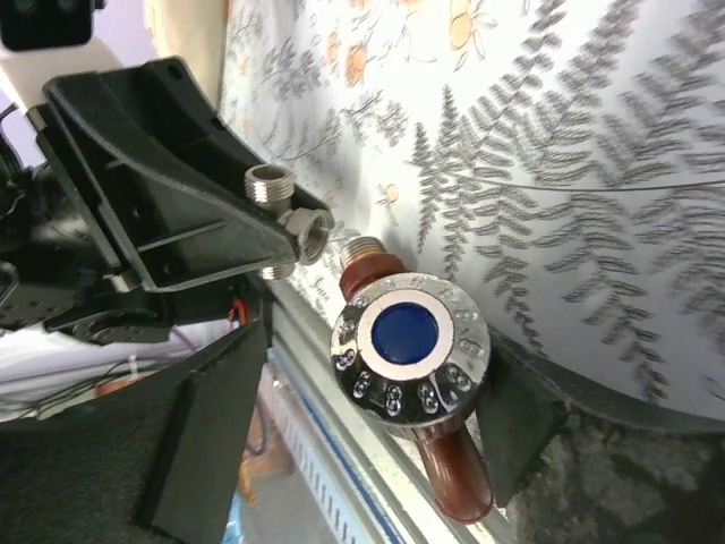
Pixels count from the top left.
<question>A robot ignoring depth compares the image sizes of the knob at column 411, row 342 and the silvery threaded metal fitting at column 267, row 181. Would it overestimate or underestimate the true size of the silvery threaded metal fitting at column 267, row 181 relative to the knob at column 411, row 342?</question>
<answer>underestimate</answer>
<question>If a box is put right beside the silvery threaded metal fitting at column 267, row 181 on its left-hand side in the picture, is it horizontally closer to the knob at column 411, row 342 than the silvery threaded metal fitting at column 267, row 181 is?</question>
<answer>no</answer>
<question>Seen from the camera, is the motion left or right when the hand shifts sideways from where the silvery threaded metal fitting at column 267, row 181 is to where the knob at column 411, row 342 is?</question>
<answer>right</answer>
<question>If the silvery threaded metal fitting at column 267, row 181 is ranked as more distant from the camera than the knob at column 411, row 342, is that ranking wrong or correct?</question>
<answer>correct</answer>
